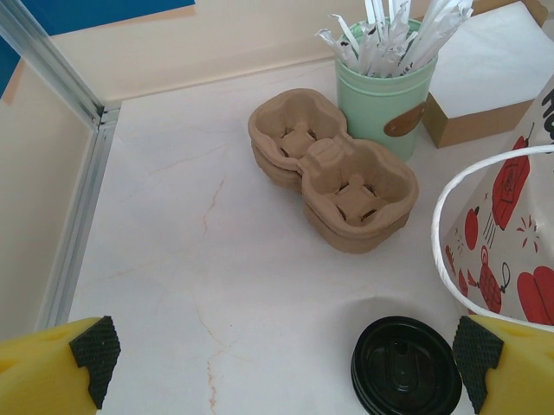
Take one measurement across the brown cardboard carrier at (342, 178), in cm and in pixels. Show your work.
True span ≈ 21.8 cm
Opposite edges: (265, 102), (395, 231)
Span in the image = √((395 − 265)² + (231 − 102)²) = 183 px
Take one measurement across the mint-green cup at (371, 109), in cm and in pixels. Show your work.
True span ≈ 9.1 cm
Opposite edges: (342, 111), (423, 108)
Span in the image = √((423 − 342)² + (111 − 108)²) = 81 px
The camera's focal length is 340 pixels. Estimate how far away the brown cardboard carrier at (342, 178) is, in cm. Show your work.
Distance = focal length × true span ÷ span in the image = 340 × 21.8 ÷ 183 = 40.5 cm
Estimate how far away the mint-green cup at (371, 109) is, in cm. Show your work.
Distance = focal length × true span ÷ span in the image = 340 × 9.1 ÷ 81 = 38.2 cm
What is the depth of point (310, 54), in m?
0.612
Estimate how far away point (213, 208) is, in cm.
48.1
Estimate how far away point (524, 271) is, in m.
0.201
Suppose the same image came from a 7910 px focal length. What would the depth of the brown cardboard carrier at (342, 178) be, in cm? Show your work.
Distance = focal length × true span ÷ span in the image = 7910 × 21.8 ÷ 183 = 942.3 cm
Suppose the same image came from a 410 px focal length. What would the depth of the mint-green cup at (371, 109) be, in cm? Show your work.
Distance = focal length × true span ÷ span in the image = 410 × 9.1 ÷ 81 = 46.1 cm
